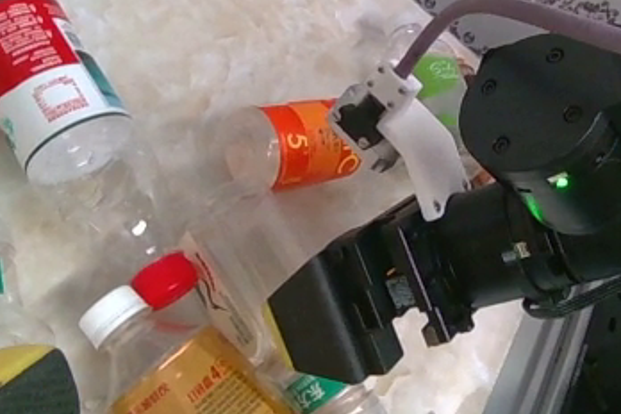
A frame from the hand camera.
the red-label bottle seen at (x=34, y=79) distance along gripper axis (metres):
0.28
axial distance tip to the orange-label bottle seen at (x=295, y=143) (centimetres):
33
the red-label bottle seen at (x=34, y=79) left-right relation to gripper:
left
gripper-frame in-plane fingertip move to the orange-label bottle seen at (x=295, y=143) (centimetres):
left by 8, down by 13
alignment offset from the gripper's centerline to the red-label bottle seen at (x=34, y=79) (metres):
left by 0.21, down by 0.07
